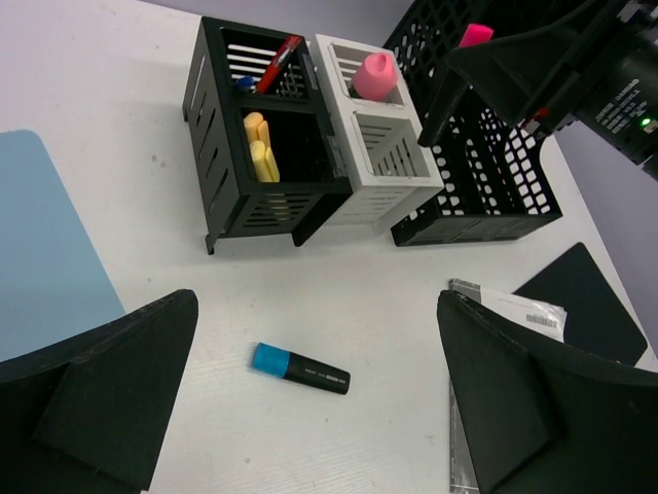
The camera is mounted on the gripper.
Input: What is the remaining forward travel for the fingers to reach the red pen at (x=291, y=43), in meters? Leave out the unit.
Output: 0.328
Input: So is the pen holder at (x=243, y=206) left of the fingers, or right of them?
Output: left
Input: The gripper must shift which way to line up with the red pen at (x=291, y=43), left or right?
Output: left
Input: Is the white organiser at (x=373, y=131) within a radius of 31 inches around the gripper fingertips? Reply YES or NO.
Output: YES
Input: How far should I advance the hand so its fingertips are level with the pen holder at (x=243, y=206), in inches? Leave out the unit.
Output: 6.5
